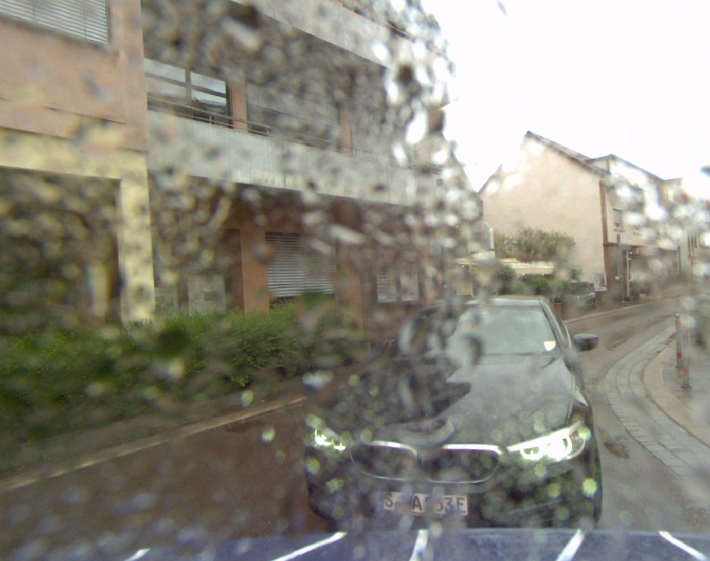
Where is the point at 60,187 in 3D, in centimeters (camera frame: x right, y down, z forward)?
(-372, -119, 680)

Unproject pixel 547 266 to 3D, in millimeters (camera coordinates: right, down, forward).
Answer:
(11091, -826, 25292)

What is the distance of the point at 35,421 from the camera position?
5157 mm

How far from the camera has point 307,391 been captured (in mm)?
8010

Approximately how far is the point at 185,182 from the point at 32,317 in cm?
382

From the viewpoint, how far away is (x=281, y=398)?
7.57 m

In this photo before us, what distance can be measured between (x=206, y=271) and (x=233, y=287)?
0.75 m

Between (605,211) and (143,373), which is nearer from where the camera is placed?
(143,373)

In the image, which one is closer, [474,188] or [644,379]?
[644,379]

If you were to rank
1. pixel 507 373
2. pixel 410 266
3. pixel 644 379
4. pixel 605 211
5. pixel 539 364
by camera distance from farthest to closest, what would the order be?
pixel 605 211
pixel 410 266
pixel 644 379
pixel 539 364
pixel 507 373

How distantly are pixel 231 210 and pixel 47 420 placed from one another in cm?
644

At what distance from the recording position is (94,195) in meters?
7.39

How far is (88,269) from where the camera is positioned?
925cm

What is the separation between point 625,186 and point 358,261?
20.3m

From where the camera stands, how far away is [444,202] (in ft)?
43.6

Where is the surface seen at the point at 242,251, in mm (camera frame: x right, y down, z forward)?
(-2385, -642, 11065)

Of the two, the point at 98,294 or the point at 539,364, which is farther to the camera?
the point at 98,294

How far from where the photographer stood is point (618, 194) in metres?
26.3

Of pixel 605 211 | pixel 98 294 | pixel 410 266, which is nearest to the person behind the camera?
pixel 98 294

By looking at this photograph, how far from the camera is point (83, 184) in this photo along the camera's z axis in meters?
6.84

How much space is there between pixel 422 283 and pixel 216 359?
30.4 ft

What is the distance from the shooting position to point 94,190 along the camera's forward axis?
700 centimetres

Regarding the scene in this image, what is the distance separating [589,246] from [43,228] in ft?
84.6
